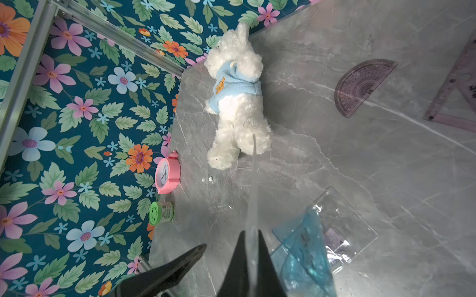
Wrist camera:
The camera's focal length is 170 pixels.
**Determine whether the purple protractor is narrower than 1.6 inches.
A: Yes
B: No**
B

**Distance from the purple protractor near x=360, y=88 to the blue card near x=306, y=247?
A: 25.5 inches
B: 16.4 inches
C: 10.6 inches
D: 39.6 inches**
C

